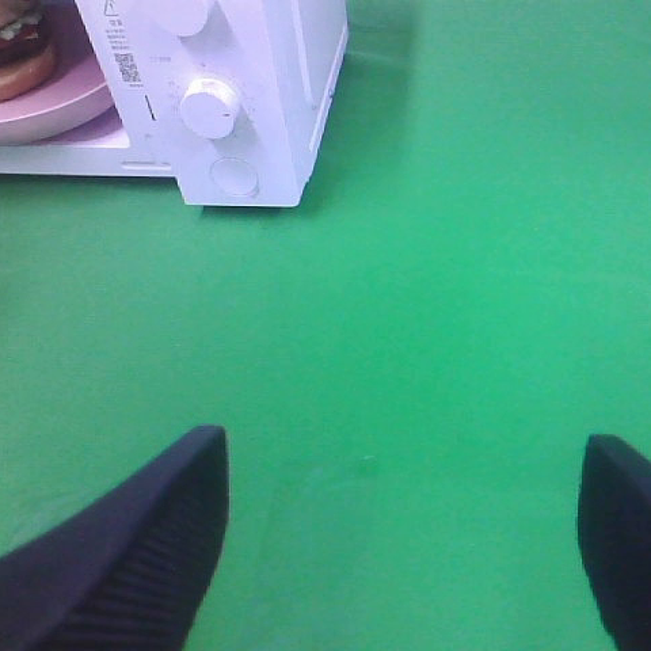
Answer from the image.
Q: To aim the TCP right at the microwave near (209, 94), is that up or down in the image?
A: Move the hand up.
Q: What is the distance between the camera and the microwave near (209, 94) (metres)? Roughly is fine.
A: About 0.44 m.
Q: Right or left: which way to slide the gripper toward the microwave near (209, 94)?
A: Left, I think.
